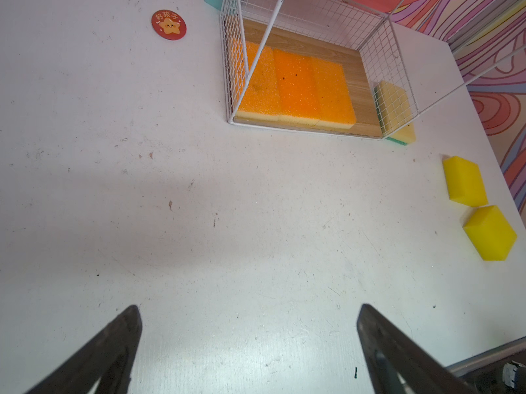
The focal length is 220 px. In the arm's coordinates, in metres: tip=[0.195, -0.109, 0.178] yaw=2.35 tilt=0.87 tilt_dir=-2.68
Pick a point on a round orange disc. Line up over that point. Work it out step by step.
Round orange disc: pixel (168, 23)
Spot straight below the gripper: (193, 294)
Gap right in the picture ≈ -0.064 m
Gap up in the picture ≈ 0.355 m
Picture right, in the arm's axes = (cos(yaw), sin(yaw)) = (cos(2.35), sin(2.35)) = (-0.703, 0.711)
Picture up, in the arm's axes = (-sin(yaw), cos(yaw)) = (-0.711, -0.703)
Move = gap right · picture right + gap up · picture up = -0.064 · (-0.703, 0.711) + 0.355 · (-0.711, -0.703) = (-0.207, -0.295) m
New position = tip + move = (0.195, -0.109) + (-0.207, -0.295) = (-0.012, -0.404) m
Distance to move = √((-0.207)² + (-0.295)²) = 0.360 m
Lined up before moving (within 0.02 m)? 0.360 ≥ 0.02, so no
